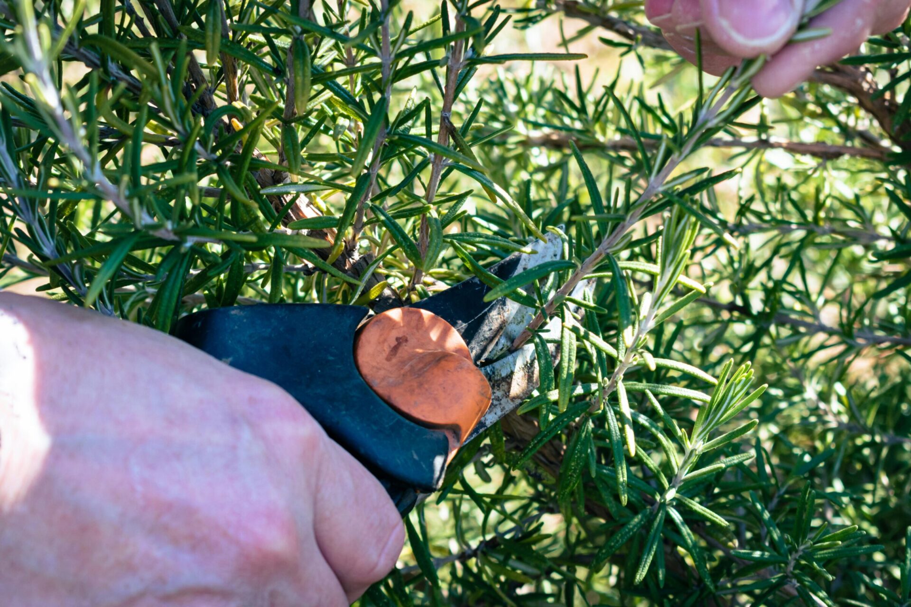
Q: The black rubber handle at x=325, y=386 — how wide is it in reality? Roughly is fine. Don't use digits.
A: Three centimetres
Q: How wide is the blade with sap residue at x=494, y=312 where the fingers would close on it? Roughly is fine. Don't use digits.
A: Two centimetres
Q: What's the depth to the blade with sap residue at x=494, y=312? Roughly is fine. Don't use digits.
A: Twenty-eight centimetres
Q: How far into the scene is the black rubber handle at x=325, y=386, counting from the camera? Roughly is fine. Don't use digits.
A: Twenty-five centimetres
